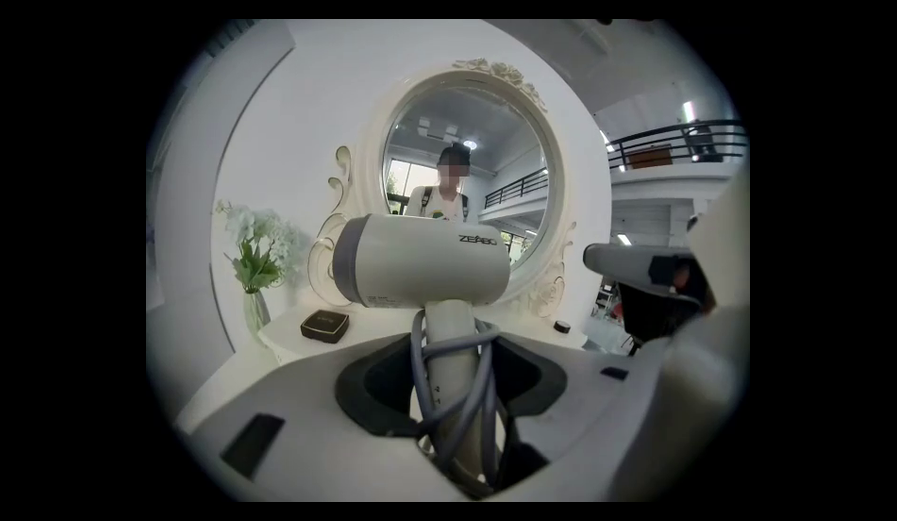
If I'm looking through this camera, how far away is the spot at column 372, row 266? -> Estimated at 7.1 centimeters.
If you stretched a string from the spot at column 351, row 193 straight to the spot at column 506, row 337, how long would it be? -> approx 29.1 centimeters
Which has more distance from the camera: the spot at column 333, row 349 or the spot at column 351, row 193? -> The spot at column 351, row 193 is the more distant one.
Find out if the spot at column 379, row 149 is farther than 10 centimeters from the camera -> Yes
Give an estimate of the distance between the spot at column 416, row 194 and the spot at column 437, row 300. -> About 81.4 centimeters, straight-line.
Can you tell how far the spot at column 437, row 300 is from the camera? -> Approximately 8.6 centimeters.
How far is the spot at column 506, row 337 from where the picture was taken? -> 7.3 centimeters or so.
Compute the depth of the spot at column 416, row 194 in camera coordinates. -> 76.3 centimeters from the camera.
